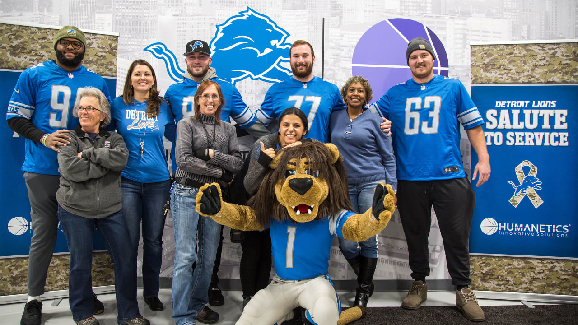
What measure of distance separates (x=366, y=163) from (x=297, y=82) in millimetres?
850

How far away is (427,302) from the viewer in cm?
268

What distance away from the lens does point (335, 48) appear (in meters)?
2.94

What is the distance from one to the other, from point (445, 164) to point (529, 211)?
3.35 ft

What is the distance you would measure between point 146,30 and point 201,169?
1655mm

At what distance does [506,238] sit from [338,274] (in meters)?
1.46

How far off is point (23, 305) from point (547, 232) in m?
4.31

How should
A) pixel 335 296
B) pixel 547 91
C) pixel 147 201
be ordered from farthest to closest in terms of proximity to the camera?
pixel 547 91 > pixel 147 201 > pixel 335 296

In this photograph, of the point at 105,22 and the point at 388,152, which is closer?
the point at 388,152

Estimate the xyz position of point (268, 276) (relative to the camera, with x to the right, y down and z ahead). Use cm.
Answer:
(-15, 81, 235)

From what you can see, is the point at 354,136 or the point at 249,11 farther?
the point at 249,11

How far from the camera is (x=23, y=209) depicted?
267 cm

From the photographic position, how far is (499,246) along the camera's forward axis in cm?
284

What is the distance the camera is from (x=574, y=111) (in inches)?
108

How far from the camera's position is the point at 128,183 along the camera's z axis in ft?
7.20

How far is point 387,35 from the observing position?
296cm

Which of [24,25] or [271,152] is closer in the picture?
[271,152]

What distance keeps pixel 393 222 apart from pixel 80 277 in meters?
2.39

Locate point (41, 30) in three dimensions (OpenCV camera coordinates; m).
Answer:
(-1.99, -1.06, 2.67)

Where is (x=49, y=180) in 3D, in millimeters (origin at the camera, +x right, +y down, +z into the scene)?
(-1638, 122, 2271)

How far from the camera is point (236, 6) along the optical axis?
2943 millimetres

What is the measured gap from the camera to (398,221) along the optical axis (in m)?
2.94

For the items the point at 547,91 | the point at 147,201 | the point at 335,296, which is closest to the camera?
the point at 335,296
